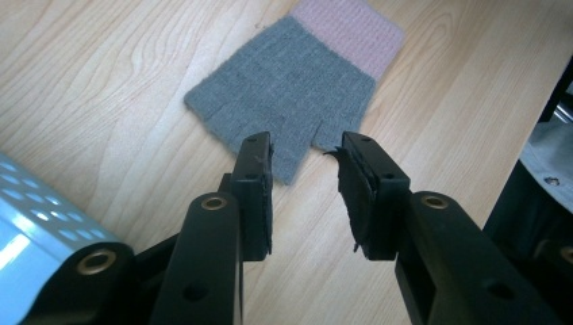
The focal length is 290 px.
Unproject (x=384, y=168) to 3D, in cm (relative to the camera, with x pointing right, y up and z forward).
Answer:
(2.8, -0.2, 8.4)

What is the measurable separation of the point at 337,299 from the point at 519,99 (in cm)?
23.2

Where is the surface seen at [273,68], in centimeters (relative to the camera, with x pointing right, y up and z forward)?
(-0.8, 6.6, 20.8)

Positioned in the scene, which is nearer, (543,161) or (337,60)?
(337,60)

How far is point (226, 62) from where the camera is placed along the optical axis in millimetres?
203

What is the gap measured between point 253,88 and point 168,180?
84mm

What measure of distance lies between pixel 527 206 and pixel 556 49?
154mm

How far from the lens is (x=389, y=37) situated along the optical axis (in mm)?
225

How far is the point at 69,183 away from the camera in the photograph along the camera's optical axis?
0.179 meters

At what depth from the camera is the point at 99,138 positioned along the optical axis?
0.187 m

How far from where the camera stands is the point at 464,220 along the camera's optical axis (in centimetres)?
6.8

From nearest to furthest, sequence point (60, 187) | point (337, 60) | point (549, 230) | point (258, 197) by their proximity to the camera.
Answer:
point (258, 197) → point (60, 187) → point (337, 60) → point (549, 230)

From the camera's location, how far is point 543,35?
0.271 metres

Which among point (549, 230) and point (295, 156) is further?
point (549, 230)

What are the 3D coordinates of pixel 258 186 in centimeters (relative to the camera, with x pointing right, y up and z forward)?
(-0.7, -0.7, 8.0)

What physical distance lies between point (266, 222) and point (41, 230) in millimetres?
82

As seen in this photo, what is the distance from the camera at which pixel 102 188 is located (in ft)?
0.597

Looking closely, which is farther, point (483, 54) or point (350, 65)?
point (483, 54)

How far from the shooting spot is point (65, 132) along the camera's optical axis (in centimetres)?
18.5

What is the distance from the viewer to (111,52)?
7.87 inches

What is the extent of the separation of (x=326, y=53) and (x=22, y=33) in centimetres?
20.5

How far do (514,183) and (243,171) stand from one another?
25.6cm

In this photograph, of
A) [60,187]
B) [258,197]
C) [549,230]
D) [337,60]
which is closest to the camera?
[258,197]
